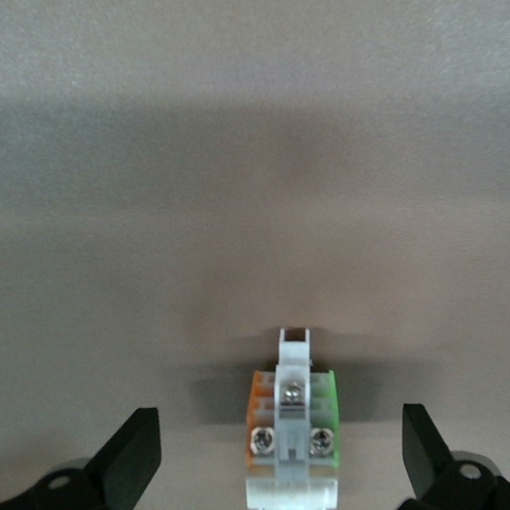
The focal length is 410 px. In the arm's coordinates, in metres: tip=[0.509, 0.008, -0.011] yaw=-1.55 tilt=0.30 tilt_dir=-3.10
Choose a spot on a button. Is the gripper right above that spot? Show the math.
Button: at (292, 425)
Going straight down, the gripper lands at: (283, 415)
Offset right in the image: about 0.006 m
Offset up in the image: about 0.027 m (measured parallel to the ground, though from here the point appears below the landing spot)
Image right, in the arm's axes = (cos(yaw), sin(yaw)) = (cos(-1.55), sin(-1.55)) = (0.021, -1.000)
Image up, in the arm's axes = (-sin(yaw), cos(yaw)) = (1.000, 0.021)
Move = offset right * image right + offset up * image up = 0.006 * (0.021, -1.000) + 0.027 * (1.000, 0.021) = (0.027, -0.005) m
New position = tip + move = (0.509, 0.008) + (0.027, -0.005) = (0.536, 0.003) m
Length of the move = sqrt(0.027^2 + (-0.005)^2) = 0.027 m
Lined up (within 0.02 m)? 0.027 >= 0.02, so no
